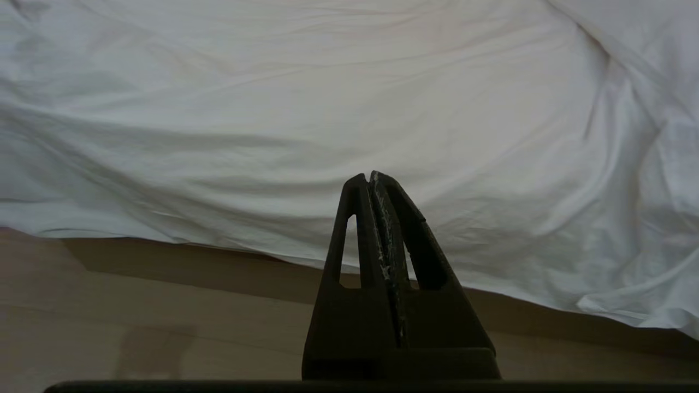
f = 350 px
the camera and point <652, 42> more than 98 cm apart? No.
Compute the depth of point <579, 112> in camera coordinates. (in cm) 45.2 cm.
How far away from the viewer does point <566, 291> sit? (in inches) 18.4 in.
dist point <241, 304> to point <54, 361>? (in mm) 438 mm.
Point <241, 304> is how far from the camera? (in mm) 920 mm.
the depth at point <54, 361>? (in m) 0.827 m.
